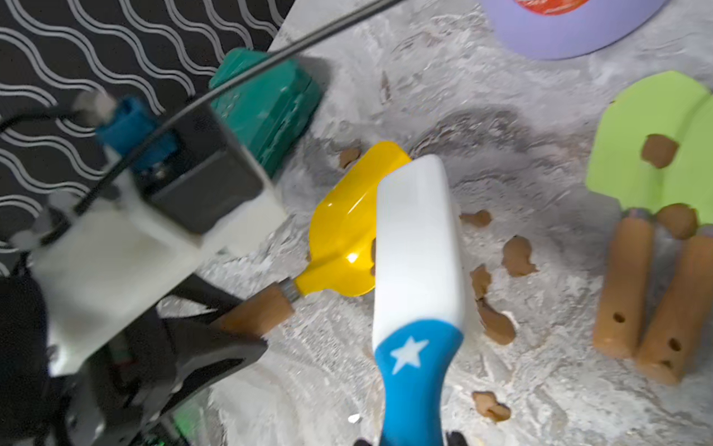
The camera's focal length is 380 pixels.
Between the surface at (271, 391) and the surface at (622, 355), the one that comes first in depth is the surface at (622, 355).
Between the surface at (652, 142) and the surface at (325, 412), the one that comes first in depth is the surface at (652, 142).
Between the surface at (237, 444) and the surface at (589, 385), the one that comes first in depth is the surface at (589, 385).
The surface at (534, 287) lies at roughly 10 inches from the camera.
